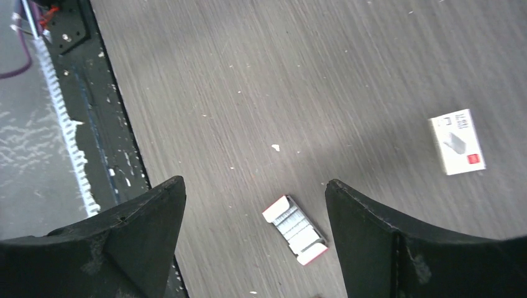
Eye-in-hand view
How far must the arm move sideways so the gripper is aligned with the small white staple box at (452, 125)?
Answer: right: 182 millimetres
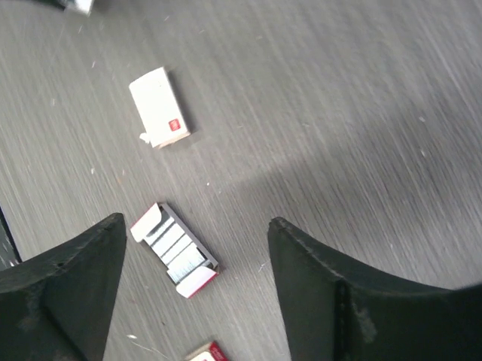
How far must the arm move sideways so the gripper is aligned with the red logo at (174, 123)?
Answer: left: 18 millimetres
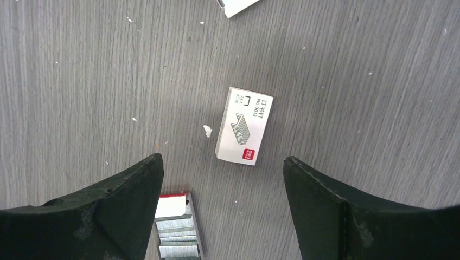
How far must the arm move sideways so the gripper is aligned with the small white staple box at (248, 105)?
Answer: right: 18 millimetres
